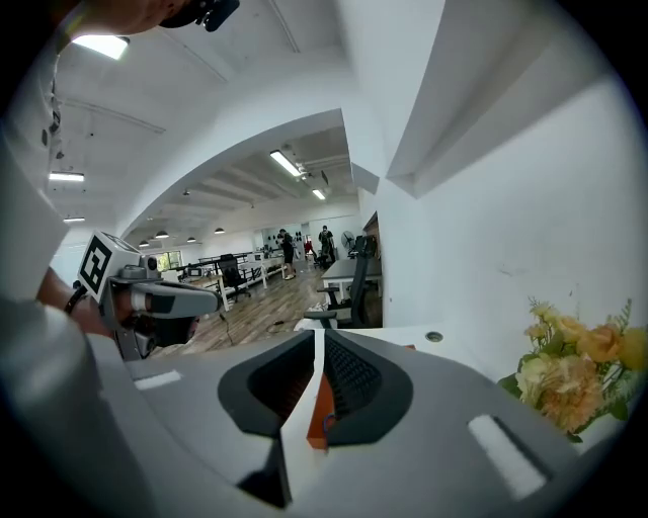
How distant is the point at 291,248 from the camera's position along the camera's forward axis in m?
4.841

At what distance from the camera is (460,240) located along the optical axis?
0.421m

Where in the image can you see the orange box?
[320, 416]

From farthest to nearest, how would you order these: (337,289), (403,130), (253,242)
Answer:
(253,242)
(337,289)
(403,130)

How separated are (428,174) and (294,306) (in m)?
2.794

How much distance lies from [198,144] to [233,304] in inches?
118.76

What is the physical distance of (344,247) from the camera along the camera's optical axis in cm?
502.5

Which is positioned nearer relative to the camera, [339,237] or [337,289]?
[337,289]

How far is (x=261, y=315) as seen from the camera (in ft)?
8.195

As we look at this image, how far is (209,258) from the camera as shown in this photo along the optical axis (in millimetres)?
4561

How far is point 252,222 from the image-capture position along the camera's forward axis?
4.825m

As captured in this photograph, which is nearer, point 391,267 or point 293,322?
point 391,267

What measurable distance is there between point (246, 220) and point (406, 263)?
5.188 meters

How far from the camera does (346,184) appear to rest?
489.0 cm

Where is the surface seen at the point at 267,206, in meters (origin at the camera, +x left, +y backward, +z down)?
(1.844, -4.877, -1.687)

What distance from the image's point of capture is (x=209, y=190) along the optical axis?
3660 mm

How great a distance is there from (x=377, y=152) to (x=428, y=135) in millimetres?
456

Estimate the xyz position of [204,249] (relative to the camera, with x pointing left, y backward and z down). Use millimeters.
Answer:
(4150, -4597, -261)
